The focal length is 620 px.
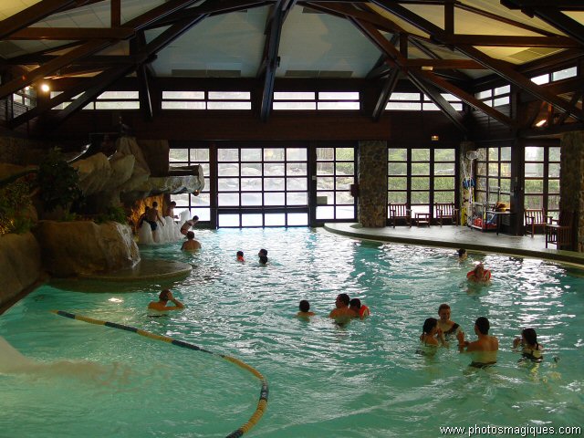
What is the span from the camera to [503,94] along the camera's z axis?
20.3 meters

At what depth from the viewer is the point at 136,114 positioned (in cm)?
2159

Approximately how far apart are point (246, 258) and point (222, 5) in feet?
21.6

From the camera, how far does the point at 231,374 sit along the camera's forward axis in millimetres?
7691

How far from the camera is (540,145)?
19.7 m

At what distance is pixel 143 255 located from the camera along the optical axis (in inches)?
644

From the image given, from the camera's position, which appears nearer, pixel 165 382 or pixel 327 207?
pixel 165 382

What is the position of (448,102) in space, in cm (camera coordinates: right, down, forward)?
(564, -420, 2250)

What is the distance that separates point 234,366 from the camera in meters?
7.96

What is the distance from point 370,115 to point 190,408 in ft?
57.4

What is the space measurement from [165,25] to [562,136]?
11.1 metres

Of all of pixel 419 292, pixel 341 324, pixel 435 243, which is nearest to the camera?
pixel 341 324

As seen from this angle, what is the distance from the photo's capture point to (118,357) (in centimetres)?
822

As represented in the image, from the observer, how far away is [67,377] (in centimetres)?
748

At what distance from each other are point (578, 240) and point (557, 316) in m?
6.24

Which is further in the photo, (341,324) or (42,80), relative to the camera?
(42,80)

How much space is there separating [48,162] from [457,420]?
985cm

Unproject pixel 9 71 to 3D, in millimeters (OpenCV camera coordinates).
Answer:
(-7696, -4016, 17000)

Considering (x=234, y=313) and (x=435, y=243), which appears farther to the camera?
(x=435, y=243)

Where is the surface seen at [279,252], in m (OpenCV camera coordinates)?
(-0.34, 0.91, 17.11)

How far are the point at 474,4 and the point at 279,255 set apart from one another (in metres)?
7.68

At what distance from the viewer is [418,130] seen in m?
23.1

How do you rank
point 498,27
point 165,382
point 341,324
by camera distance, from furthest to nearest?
1. point 498,27
2. point 341,324
3. point 165,382
